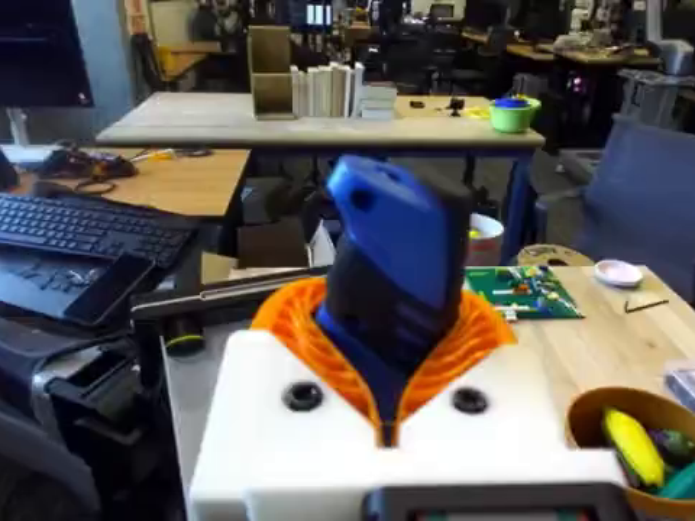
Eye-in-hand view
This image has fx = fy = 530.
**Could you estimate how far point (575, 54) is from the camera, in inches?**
147.3 in.

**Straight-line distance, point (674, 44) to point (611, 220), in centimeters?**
216.2 cm.

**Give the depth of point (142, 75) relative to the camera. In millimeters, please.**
3250 mm.

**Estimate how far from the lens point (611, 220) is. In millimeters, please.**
1728 mm.

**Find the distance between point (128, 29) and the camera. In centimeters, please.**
300.0 cm.

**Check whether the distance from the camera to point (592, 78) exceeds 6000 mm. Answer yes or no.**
No.

